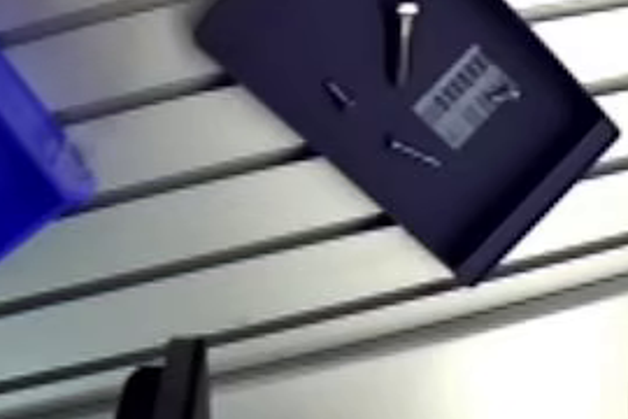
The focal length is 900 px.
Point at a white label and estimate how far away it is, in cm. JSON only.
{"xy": [461, 96], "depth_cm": 47.9}
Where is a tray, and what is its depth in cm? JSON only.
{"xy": [510, 189], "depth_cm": 50.1}
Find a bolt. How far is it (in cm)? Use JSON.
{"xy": [405, 33], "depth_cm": 45.2}
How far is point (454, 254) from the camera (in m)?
0.51
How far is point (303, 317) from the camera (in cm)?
53.4
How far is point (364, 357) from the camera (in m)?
0.53
